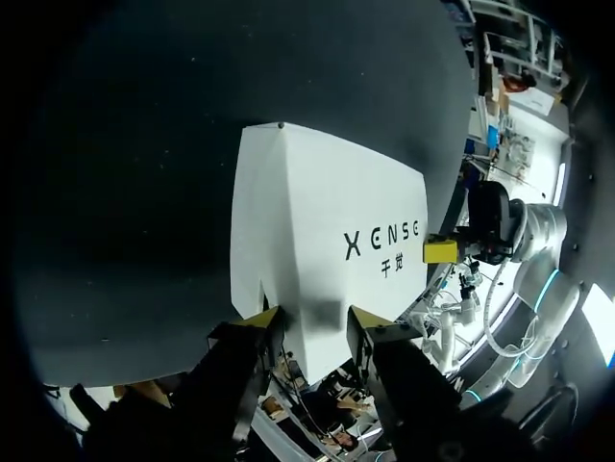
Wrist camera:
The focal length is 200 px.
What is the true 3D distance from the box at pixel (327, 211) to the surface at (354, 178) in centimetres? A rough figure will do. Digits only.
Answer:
3
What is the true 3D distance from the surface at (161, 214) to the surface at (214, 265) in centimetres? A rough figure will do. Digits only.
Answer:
5
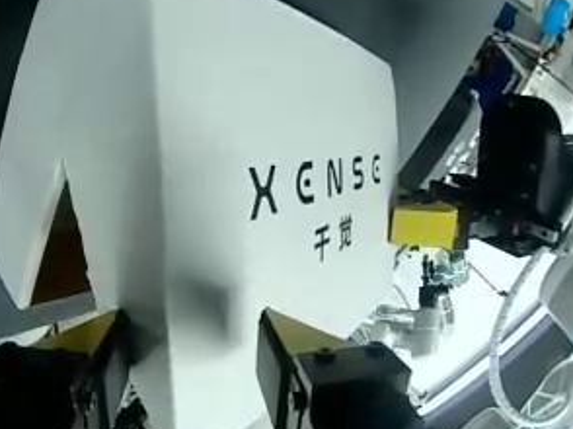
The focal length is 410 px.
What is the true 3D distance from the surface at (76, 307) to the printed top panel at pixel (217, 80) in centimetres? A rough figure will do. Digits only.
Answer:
20
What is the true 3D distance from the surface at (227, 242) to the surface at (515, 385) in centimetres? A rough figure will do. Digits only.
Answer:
501
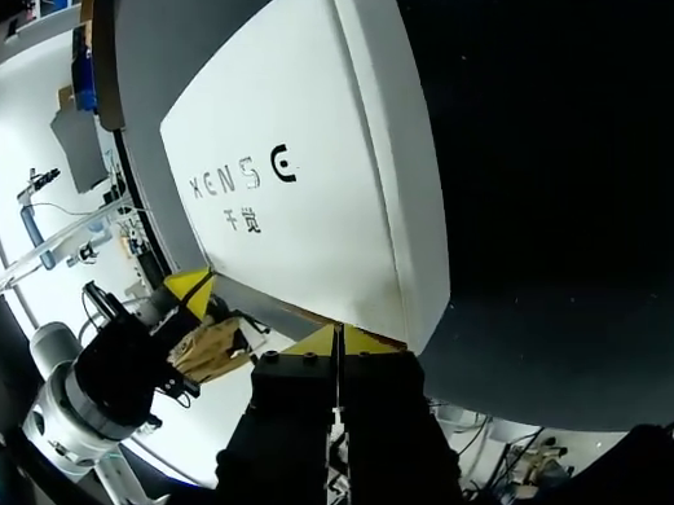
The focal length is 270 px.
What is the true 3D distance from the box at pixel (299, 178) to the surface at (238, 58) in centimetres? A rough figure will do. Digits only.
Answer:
6
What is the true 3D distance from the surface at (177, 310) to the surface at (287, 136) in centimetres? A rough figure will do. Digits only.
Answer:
17
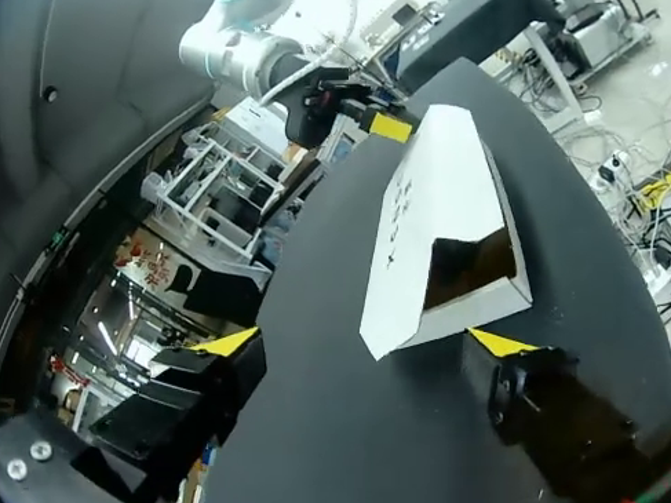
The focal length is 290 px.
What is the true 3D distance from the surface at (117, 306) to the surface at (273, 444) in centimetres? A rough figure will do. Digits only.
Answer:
495
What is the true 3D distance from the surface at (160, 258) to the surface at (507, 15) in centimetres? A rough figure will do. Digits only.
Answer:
363
